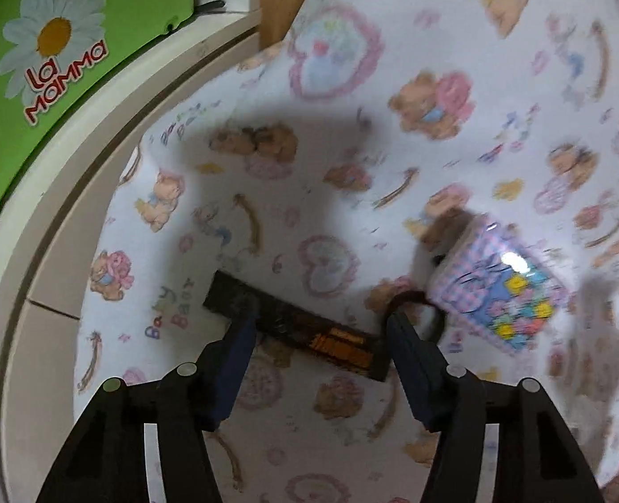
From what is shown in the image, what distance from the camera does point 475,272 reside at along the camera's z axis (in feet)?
0.369

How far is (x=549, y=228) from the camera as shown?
12.5 centimetres

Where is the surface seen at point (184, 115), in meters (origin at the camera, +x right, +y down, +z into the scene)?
(-0.065, -0.069, 0.117)

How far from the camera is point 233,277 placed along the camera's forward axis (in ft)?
0.443

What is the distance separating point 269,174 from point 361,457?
15.2cm

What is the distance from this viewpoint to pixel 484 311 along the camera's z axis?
11.4 centimetres

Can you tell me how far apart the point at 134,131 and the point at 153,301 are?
177mm

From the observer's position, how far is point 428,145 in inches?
3.84

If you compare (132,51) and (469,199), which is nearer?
(469,199)

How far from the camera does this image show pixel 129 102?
6.92 inches

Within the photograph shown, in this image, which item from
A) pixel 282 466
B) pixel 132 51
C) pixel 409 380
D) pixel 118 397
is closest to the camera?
pixel 118 397

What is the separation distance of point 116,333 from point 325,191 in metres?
0.143

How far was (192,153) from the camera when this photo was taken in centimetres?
11.8

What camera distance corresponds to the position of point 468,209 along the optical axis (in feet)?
0.444

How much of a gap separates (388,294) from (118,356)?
0.154 meters

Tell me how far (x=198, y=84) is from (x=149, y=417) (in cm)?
31.4

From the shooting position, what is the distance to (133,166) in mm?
146

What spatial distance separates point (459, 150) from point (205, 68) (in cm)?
28.9

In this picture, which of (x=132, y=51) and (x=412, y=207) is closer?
(x=412, y=207)

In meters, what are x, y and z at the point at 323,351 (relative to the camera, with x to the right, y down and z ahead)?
(0.006, 0.047, 0.122)

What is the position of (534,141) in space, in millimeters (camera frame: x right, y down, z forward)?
(106, -52, 88)

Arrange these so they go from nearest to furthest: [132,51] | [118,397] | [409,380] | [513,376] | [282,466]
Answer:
[118,397], [409,380], [282,466], [513,376], [132,51]

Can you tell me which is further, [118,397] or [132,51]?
[132,51]
